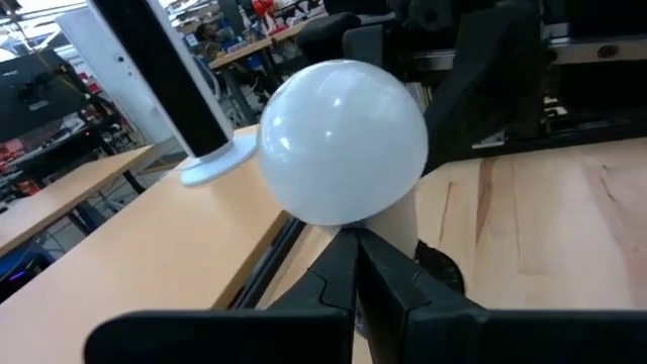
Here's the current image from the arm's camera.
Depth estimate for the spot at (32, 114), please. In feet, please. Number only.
6.7

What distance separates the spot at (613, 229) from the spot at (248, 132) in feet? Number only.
3.6

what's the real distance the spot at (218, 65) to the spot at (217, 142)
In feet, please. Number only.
6.5

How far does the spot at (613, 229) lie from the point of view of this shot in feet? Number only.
1.2

